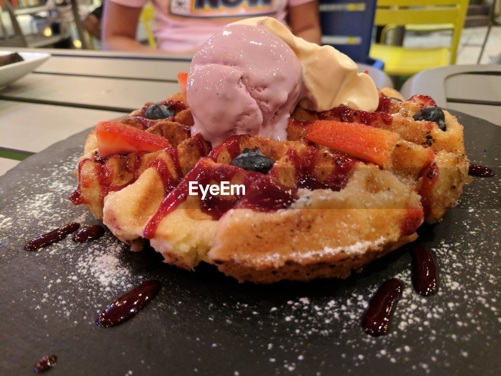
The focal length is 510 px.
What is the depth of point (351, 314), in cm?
17.4
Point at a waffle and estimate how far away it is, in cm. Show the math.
Position in the image: (283, 200)
Endpoints: (75, 203), (466, 182)
Apparent size = sqrt((466 - 75)^2 + (203 - 182)^2) = 392 px
Physical size: about 15.1 cm
Distance from the camera = focal length * physical size / apparent size = 510 * 15.1 / 392 = 19.6 cm
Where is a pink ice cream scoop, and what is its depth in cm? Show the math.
Position in the image: (243, 84)
Endpoints: (203, 136), (280, 38)
Apparent size = sqrt((280 - 203)^2 + (136 - 38)^2) = 125 px
Physical size: about 5.3 cm
Distance from the camera = focal length * physical size / apparent size = 510 * 5.3 / 125 = 21.6 cm
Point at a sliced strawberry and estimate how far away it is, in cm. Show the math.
Position in the image: (354, 139)
Endpoints: (308, 129), (393, 148)
Apparent size = sqrt((393 - 308)^2 + (148 - 129)^2) = 87 px
Physical size: about 3.6 cm
Distance from the camera = focal length * physical size / apparent size = 510 * 3.6 / 87 = 21.1 cm
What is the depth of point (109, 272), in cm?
19.8
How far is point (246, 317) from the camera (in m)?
0.177
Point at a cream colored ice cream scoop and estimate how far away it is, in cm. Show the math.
Position in the image: (325, 72)
Endpoints: (249, 18), (375, 110)
Apparent size = sqrt((375 - 249)^2 + (110 - 18)^2) = 156 px
Physical size: about 7.1 cm
Distance from the camera = focal length * physical size / apparent size = 510 * 7.1 / 156 = 23.2 cm
